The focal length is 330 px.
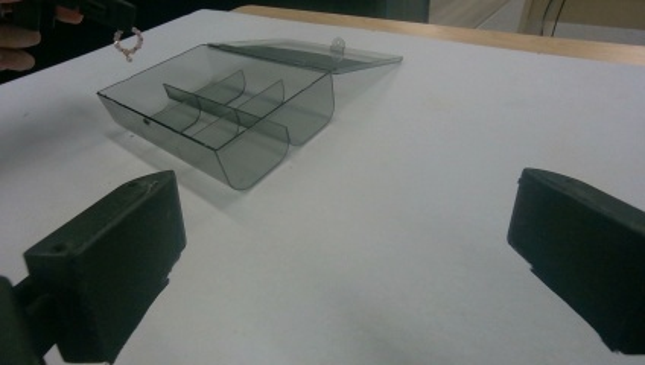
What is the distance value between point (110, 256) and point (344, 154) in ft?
0.694

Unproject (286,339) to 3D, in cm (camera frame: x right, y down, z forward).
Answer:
(-1.7, 7.7, 16.0)

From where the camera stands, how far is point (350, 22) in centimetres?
54.6

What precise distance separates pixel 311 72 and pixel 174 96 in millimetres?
157

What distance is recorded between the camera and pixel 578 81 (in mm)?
290

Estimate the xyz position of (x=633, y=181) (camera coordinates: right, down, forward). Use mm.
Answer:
(190, 0, 200)

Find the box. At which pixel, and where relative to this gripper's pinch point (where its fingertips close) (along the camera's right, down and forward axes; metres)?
[221, 114], offset (-0.100, -0.068, 0.188)

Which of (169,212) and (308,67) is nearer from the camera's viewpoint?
(169,212)

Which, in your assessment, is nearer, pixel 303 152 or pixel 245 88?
pixel 303 152

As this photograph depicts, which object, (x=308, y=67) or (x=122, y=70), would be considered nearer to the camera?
(x=308, y=67)

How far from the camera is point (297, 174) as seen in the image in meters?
0.250

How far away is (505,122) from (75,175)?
0.366 m

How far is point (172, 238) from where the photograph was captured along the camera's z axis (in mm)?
80

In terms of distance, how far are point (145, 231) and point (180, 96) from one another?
30.0 cm

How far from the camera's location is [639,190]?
195mm

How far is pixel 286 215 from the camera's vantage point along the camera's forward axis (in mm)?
221

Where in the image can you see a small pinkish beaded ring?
(128, 43)

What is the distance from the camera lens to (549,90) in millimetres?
286

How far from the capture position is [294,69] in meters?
0.295
